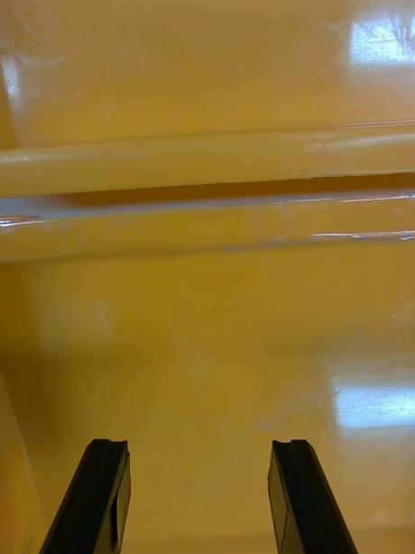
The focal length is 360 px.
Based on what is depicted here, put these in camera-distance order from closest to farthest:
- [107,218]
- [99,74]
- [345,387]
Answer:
[107,218]
[99,74]
[345,387]

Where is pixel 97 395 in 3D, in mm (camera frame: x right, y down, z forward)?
(-68, 74, 219)

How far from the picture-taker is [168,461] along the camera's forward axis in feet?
0.774

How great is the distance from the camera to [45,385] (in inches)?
8.53

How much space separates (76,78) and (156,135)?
45mm

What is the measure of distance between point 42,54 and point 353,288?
195 mm

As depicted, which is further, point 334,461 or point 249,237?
point 334,461

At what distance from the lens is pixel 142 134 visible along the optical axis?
0.173 meters

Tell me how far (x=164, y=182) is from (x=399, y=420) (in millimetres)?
214

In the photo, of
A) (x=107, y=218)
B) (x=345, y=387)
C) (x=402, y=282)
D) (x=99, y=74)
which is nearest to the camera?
(x=107, y=218)

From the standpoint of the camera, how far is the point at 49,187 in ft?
0.391

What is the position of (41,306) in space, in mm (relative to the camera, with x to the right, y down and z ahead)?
(-94, 17, 200)

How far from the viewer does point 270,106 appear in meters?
0.171

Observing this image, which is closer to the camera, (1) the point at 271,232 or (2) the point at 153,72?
(1) the point at 271,232

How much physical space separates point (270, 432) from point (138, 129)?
0.196 m

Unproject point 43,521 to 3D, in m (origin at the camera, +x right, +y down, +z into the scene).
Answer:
(-0.118, 0.175, 0.250)

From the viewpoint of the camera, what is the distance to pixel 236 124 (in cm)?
17.3

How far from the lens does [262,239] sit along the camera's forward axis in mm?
128

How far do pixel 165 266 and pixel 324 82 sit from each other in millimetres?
119

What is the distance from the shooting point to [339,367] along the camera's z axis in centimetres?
21.5

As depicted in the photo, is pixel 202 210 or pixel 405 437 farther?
pixel 405 437

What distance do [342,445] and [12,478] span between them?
213mm

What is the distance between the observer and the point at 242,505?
24.8cm
